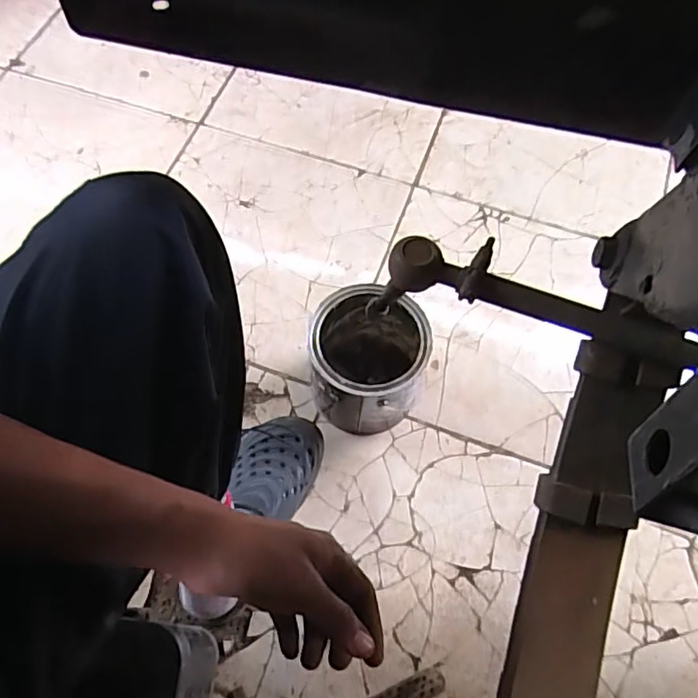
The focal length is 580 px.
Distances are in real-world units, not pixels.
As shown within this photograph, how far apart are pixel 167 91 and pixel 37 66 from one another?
23.4 cm

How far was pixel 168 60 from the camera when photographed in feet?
3.48

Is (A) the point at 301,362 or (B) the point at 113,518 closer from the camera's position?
(B) the point at 113,518

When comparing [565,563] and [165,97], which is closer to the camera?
[565,563]

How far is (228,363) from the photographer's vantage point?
0.43 m

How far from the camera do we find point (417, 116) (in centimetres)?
106.9

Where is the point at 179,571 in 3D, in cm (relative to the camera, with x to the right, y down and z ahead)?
(-10.2, 13.5, 34.1)

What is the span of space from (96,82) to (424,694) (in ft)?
3.79

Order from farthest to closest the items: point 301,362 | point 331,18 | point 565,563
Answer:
point 301,362 → point 565,563 → point 331,18

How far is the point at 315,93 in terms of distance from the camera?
41.77 inches

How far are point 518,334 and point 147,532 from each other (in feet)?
2.17

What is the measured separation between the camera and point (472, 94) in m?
0.37

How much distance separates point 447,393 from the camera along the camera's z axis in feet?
2.67

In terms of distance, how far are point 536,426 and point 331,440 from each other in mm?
284

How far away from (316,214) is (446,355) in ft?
1.08

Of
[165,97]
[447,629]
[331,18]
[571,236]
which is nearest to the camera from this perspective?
[331,18]

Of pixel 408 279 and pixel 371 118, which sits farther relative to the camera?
pixel 371 118

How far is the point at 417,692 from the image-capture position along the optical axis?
0.65 metres

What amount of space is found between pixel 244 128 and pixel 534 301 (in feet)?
2.57

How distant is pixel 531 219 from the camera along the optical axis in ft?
3.21

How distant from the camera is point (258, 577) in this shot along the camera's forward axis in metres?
0.34

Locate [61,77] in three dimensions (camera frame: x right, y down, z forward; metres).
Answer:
(-0.526, -0.494, 1.063)

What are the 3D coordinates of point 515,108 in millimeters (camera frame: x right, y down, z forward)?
(105, -151, 376)
